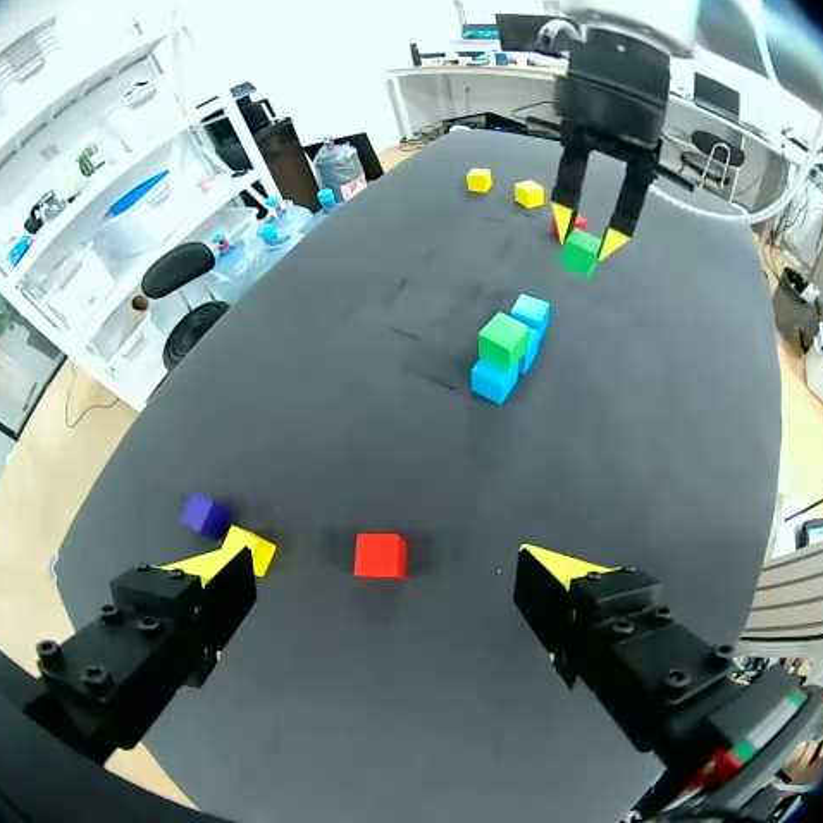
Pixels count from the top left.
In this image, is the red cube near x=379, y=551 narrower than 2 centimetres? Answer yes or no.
no

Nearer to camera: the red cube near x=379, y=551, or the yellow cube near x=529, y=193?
the red cube

